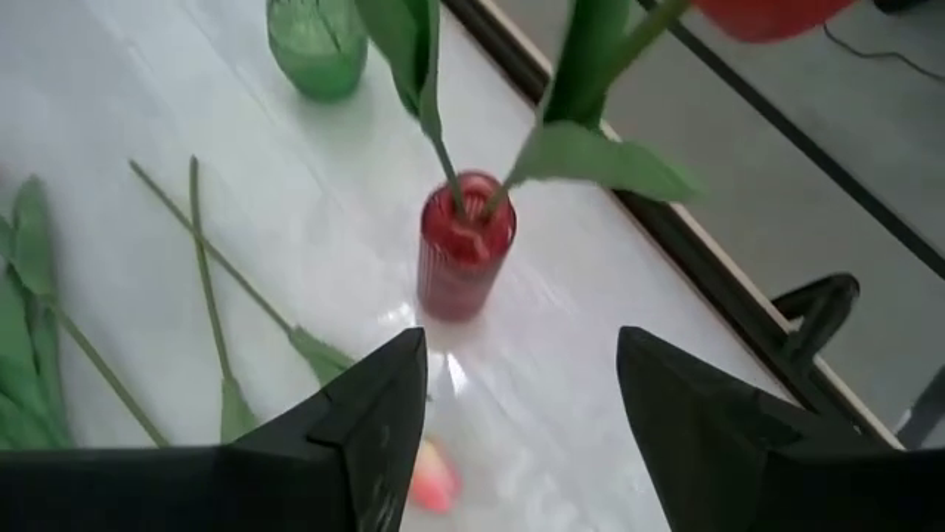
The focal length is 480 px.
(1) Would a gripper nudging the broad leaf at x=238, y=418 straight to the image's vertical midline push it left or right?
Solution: right
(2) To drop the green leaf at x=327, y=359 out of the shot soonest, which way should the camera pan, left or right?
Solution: right
